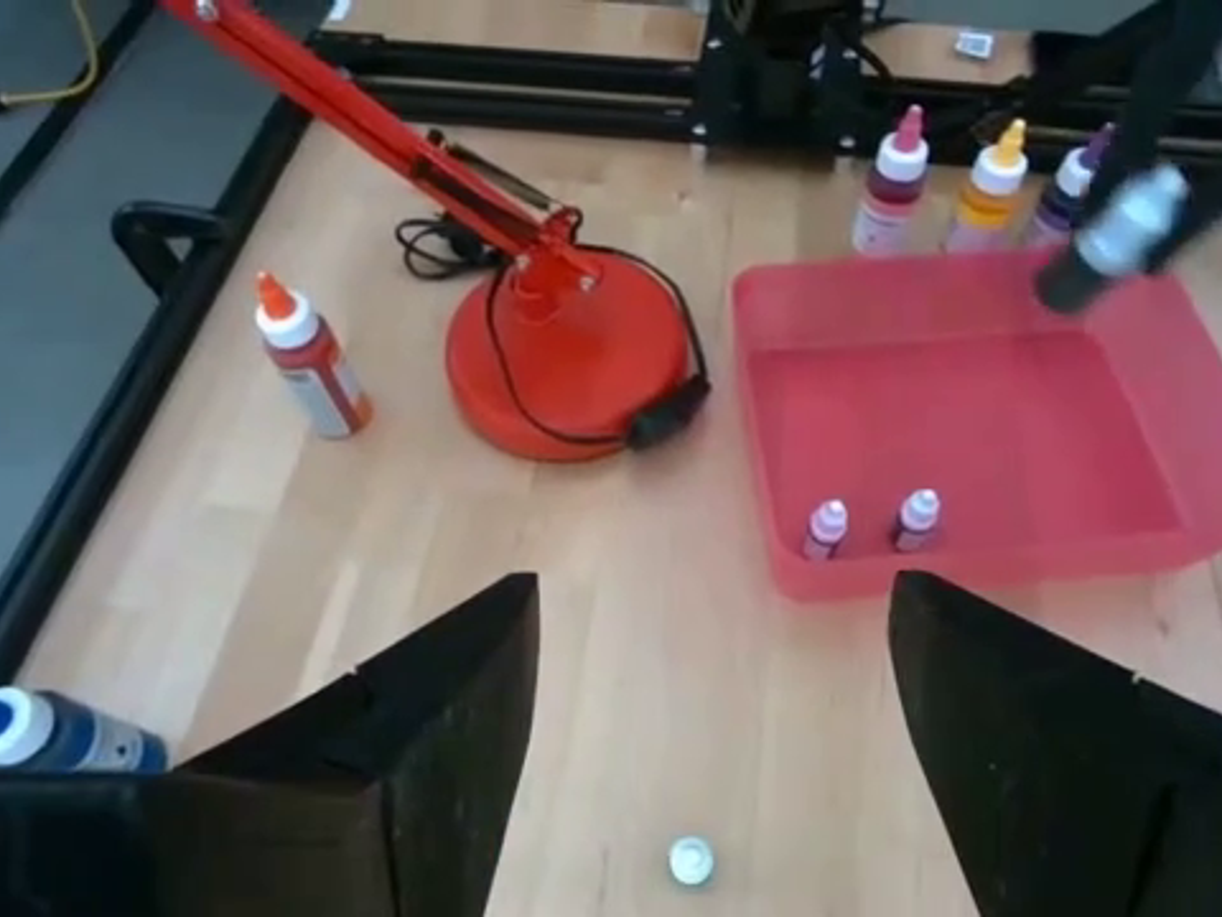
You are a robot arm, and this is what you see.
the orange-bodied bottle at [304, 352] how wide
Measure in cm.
about 3.3 centimetres
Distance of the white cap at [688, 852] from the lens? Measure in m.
about 0.348 metres
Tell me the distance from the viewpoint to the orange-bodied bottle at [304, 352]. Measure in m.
about 0.427 metres
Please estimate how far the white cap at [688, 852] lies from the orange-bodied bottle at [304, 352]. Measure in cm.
about 30.7 centimetres
